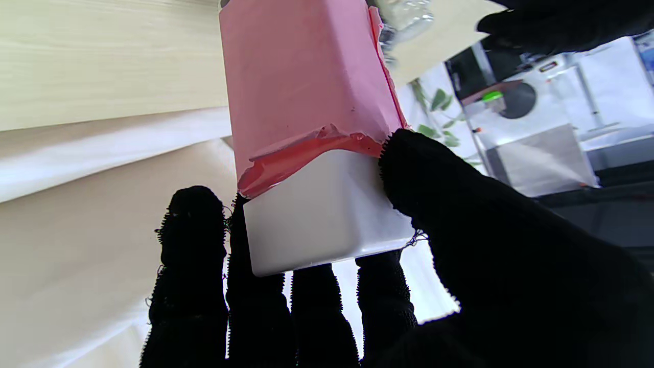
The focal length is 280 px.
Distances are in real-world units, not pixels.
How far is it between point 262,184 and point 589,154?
3659mm

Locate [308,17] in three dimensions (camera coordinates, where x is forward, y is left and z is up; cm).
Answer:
(11.6, 0.6, 6.9)

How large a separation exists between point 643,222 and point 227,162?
3.915m

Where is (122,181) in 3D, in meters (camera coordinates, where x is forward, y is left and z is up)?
(0.416, 0.299, 0.004)

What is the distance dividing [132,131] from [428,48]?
0.667 metres

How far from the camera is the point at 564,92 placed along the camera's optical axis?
242.9cm

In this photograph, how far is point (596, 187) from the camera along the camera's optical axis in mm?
2610

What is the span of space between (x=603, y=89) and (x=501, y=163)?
3.240 feet

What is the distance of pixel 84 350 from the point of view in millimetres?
328

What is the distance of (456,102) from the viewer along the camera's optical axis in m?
1.073

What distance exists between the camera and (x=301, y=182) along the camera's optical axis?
9.6cm

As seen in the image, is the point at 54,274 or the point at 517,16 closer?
the point at 517,16

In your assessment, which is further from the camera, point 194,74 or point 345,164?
point 194,74

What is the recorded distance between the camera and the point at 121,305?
0.362m

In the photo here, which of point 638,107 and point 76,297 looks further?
point 638,107

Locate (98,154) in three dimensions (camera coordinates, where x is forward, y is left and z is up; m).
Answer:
(0.407, 0.328, 0.043)

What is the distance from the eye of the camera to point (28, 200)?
1.152ft

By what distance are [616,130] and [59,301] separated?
3664 mm

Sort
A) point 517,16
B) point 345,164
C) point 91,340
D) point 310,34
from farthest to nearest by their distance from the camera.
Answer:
point 91,340, point 517,16, point 310,34, point 345,164

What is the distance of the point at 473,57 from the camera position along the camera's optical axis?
2552 mm

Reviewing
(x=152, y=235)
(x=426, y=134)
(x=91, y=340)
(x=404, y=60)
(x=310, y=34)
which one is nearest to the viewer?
(x=310, y=34)

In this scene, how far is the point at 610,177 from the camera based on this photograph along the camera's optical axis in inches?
104.04

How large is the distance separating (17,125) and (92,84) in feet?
0.412
